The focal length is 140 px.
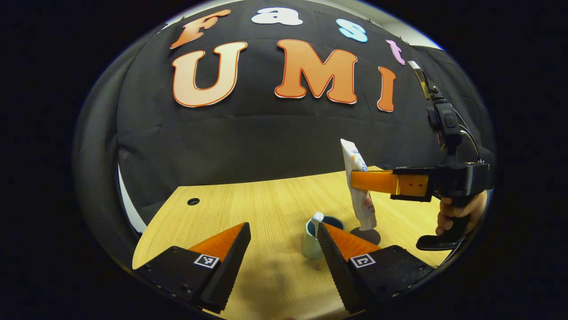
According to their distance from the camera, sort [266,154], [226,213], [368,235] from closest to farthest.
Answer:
[368,235] < [226,213] < [266,154]

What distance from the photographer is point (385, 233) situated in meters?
0.306

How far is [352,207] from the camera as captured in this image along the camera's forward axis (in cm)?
46.7

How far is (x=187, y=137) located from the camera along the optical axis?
488mm

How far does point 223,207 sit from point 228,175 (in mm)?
192

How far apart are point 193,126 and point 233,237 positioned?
1.812 ft

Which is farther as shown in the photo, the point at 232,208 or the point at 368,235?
the point at 232,208

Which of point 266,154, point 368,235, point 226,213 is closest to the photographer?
point 368,235

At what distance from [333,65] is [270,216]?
31.28 inches

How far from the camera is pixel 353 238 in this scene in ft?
0.332

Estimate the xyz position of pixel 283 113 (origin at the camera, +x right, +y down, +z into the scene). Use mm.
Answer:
(0, -229, 554)

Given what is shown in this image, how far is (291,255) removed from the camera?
0.896ft

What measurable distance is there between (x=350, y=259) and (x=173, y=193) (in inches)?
27.76

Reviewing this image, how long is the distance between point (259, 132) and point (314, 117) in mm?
256

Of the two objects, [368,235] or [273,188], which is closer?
[368,235]

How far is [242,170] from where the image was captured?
24.19 inches

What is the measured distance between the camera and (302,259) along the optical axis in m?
0.261

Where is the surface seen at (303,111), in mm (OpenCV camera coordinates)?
(87, -245, 571)

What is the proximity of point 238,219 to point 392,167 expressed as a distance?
1111mm

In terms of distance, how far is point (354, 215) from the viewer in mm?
420

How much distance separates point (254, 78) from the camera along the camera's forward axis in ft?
1.518

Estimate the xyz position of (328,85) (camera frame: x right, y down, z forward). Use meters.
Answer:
(0.209, -0.400, 0.541)
